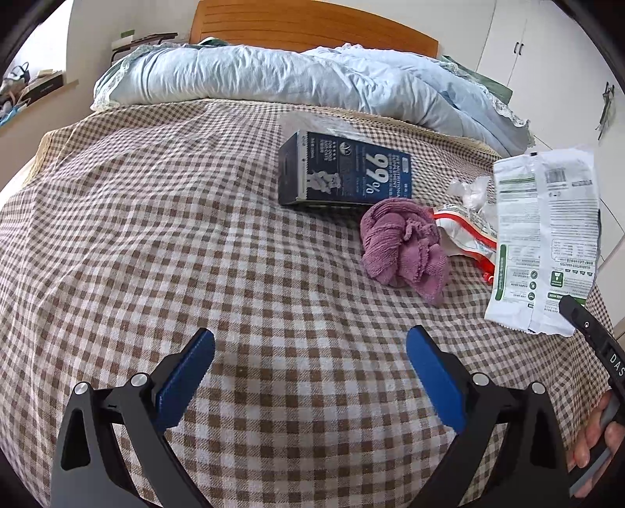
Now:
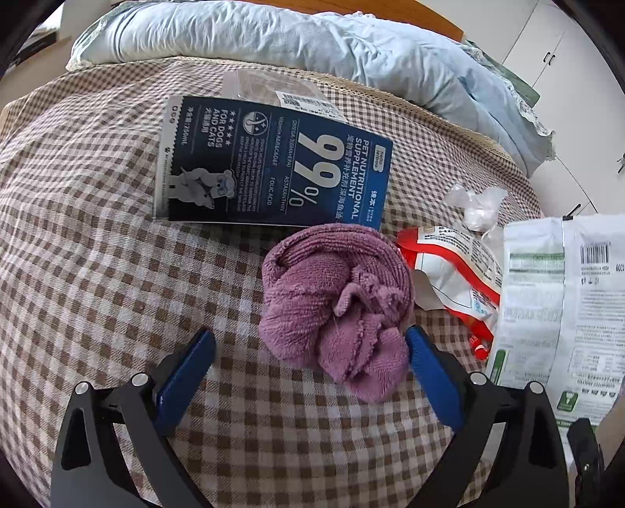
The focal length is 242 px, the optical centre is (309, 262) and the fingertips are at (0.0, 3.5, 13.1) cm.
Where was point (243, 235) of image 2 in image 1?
[332, 218]
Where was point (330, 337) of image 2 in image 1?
[405, 253]
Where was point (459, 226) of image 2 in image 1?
[460, 209]
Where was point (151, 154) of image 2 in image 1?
[251, 171]
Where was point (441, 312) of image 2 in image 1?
[459, 257]
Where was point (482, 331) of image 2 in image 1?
[488, 266]
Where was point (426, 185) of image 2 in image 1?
[431, 184]
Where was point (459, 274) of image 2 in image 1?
[464, 229]
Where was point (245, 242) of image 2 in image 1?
[335, 221]
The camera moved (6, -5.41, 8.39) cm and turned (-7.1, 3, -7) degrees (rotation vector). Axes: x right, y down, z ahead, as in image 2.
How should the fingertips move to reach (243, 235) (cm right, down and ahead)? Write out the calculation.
Match in image 1: (332, 218)
Lens distortion: small
With the camera's turn undone = (332, 218) rotated by (7.1, -3, 7) degrees = (327, 189)
Shift in x = 327 − 243 = 84 px
Pixels from centre = 327 − 309 = 18 px
Depth = (focal length × move right − pixels from centre × move ahead) / shift = (242 × 6 − 18 × 8.39) / 84 = (1452 − 151.02) / 84 = 1300.98 / 84 = 15.5 cm
Right of the camera = (x − centre x) × depth / focal length = (243 − 309) × 15.5 / 242 = -4.2 cm
Down from the camera = (y − centre y) × depth / focal length = (235 − 262) × 15.5 / 242 = -1.7 cm
From the fingertips = (right, down, depth) − fingertips = (-4.2, -1.7, 15.5) − (0.0, 3.5, 13.1) = (-4.2, -5.2, 2.4) cm
If I closed now, would that point be between the fingertips? no
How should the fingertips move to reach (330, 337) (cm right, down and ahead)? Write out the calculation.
Match in image 1: (405, 253)
Lens distortion: small
With the camera's turn undone = (405, 253) rotated by (7.1, -3, 7) degrees = (394, 234)
Shift in y = 234 − 337 = -103 px
Pixels from centre = 234 − 262 = -28 px
Depth = (focal length × move down − pixels from centre × move ahead) / shift = (242 × (-5.41) − (-28) × 8.39) / (-103) = (-1309.22 − (-234.92)) / (-103) = -1074.3 / (-103) = 10.4 cm
Right of the camera ≈ 1.0 cm
Down from the camera ≈ 3.4 cm
From the fingertips = (right, down, depth) − fingertips = (1.0, 3.4, 10.4) − (0.0, 3.5, 13.1) = (1.0, -0.1, -2.7) cm
If I closed now, would that point be between the fingertips? yes
